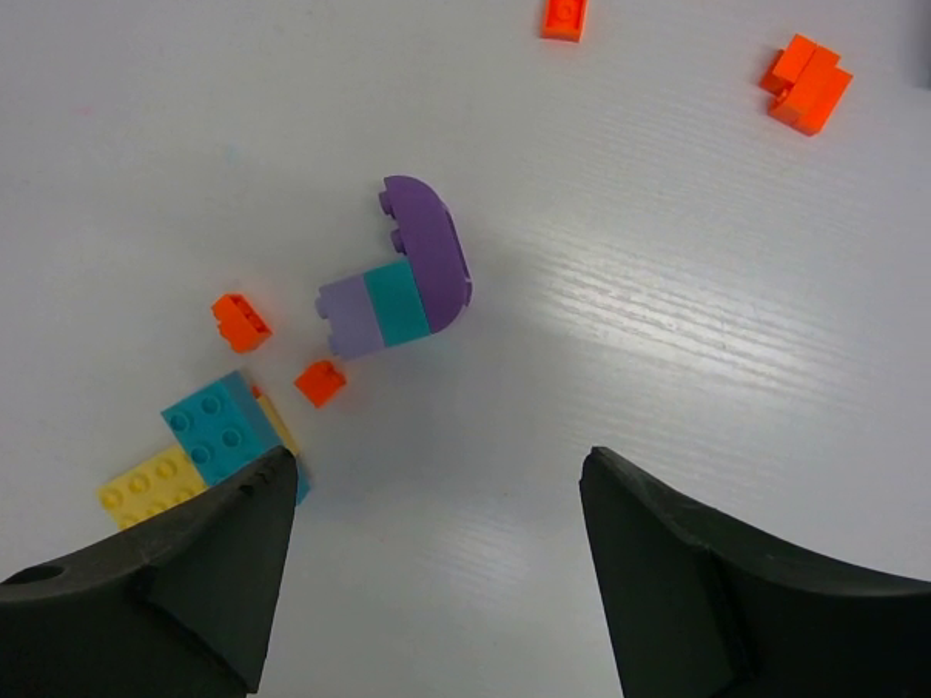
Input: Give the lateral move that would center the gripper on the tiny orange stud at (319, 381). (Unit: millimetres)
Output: left: 51 mm
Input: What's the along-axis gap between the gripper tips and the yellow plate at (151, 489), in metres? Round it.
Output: 0.06 m
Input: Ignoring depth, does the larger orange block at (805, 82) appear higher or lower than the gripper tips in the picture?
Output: higher
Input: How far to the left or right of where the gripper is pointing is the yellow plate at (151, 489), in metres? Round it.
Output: left: 0.13 m
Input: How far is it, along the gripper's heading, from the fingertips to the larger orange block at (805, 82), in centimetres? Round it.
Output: 15 cm
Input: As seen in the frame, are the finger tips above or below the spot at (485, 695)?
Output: above
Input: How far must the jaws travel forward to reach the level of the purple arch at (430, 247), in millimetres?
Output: 107 mm
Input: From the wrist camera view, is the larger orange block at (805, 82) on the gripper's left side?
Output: no
